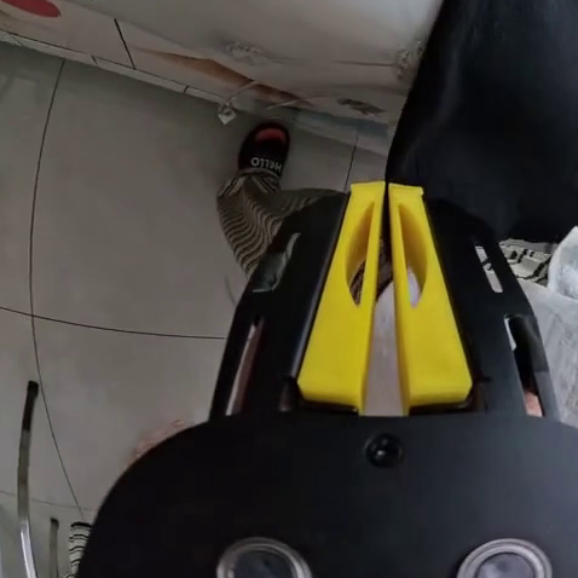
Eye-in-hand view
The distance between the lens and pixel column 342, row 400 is 0.070m.
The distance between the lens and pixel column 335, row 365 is 0.073m.
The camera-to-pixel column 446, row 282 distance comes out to 0.079m.
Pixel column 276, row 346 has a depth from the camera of 0.078m.
